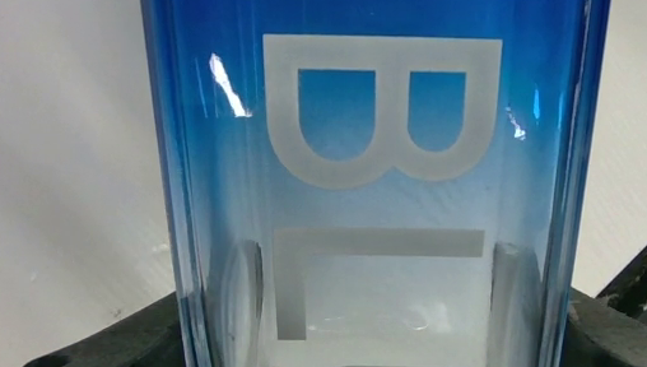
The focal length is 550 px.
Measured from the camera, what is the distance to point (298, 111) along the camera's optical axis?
6.7 centimetres

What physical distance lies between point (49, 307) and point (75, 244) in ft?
0.09

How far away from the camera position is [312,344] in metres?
0.08

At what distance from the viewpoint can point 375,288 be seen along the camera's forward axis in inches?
2.86

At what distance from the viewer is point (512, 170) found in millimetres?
66

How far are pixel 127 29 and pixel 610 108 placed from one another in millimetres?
222

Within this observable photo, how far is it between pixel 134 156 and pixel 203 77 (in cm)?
18.1

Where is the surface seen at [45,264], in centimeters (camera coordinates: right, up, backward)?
(-11.1, -3.3, -23.4)

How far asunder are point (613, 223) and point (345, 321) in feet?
0.75

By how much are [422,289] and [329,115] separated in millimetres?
26

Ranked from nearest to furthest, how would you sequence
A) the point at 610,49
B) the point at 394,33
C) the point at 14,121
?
the point at 394,33 < the point at 14,121 < the point at 610,49

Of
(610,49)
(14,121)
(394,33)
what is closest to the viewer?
(394,33)

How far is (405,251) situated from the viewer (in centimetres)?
7.0

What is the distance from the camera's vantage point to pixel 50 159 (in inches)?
9.22

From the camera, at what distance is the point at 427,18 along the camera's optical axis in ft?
0.20

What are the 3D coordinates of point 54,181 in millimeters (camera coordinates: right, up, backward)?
(-108, 1, -234)

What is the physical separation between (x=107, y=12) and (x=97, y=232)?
0.296ft

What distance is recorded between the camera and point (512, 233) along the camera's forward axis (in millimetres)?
69

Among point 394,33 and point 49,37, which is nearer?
point 394,33

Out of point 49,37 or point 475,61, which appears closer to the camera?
point 475,61

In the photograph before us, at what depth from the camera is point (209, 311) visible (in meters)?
0.08

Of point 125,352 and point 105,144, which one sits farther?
point 105,144

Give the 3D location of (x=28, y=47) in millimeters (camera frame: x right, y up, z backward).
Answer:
(-117, 54, -234)
